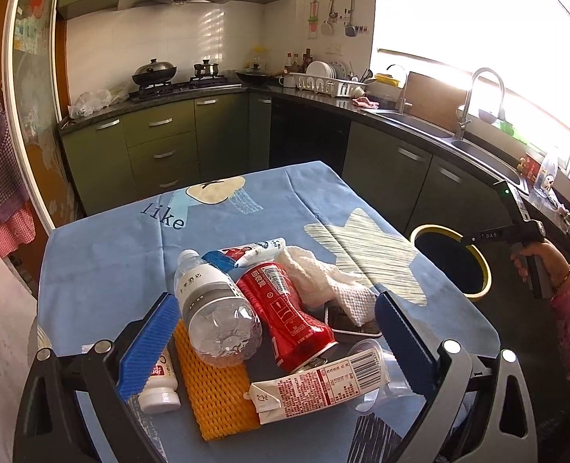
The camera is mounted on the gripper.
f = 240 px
Q1. what is distance of the spot at [87, 130] to the camera
A1. 0.94 meters from the camera.

Q2. Any idea how far the spot at [164, 185] is from the spot at [170, 415]?
A2. approx 1.58 meters

Q3. What is the distance between the camera and the spot at [358, 58]?
A3. Somewhere near 1.27 meters.

Q4. Under 0.7 meters from the camera, the spot at [164, 185]?
A4. No.

Q5. From this vantage point, how far off is the spot at [300, 80]?
A5. Depth: 1.38 meters.

Q6. Roughly how far is the spot at [360, 201] from the spot at [363, 73] in the actual scene?
A6. Roughly 1.31 meters.

Q7. i need the depth for the spot at [170, 415]
A7. About 0.17 meters.

